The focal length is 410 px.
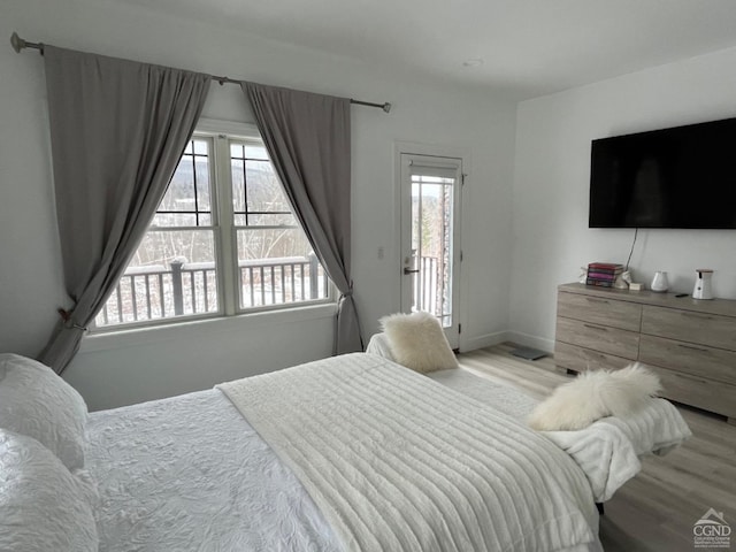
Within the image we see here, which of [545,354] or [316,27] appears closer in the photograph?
[316,27]

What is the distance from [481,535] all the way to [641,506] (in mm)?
1401

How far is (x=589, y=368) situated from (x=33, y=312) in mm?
4126

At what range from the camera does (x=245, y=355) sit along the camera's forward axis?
125 inches

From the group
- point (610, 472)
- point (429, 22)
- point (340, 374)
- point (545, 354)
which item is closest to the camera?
point (610, 472)

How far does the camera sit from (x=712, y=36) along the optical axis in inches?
115

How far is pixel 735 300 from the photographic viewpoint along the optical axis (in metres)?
3.12

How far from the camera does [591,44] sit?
9.96 ft

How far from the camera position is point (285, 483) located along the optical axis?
1354mm

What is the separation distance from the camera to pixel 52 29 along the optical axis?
237 cm

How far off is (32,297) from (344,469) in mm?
2236

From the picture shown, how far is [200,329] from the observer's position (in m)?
2.97

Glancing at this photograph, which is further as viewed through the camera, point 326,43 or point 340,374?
point 326,43

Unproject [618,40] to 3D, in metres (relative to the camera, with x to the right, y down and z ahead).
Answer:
(1.80, -1.70, 2.98)

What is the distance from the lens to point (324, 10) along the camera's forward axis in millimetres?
2570

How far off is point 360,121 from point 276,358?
6.90 feet

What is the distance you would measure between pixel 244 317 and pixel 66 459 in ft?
5.81

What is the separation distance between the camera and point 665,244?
3.55m

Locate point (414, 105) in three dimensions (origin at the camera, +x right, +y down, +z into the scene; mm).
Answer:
(434, -1590, 3848)

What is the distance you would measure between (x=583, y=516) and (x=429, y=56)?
3.19 m

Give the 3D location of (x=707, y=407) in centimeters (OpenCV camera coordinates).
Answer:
(245, 95, 298)

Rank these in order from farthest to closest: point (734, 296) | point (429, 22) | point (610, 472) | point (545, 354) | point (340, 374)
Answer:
1. point (545, 354)
2. point (734, 296)
3. point (429, 22)
4. point (340, 374)
5. point (610, 472)

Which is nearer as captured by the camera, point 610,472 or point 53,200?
point 610,472
